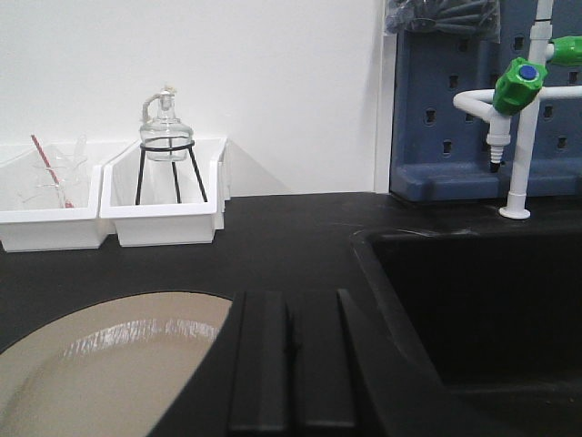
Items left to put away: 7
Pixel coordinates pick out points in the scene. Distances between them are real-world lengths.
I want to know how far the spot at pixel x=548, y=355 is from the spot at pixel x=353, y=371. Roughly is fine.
77 centimetres
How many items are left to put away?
7 items
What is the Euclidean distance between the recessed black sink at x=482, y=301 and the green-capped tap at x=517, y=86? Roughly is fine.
35 centimetres
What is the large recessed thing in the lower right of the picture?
It is a black sink set into the worktop.
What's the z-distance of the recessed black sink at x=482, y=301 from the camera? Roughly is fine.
68 centimetres
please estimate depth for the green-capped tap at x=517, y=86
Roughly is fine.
45 centimetres
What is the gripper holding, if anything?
Nothing that can be seen
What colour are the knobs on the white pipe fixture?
Green
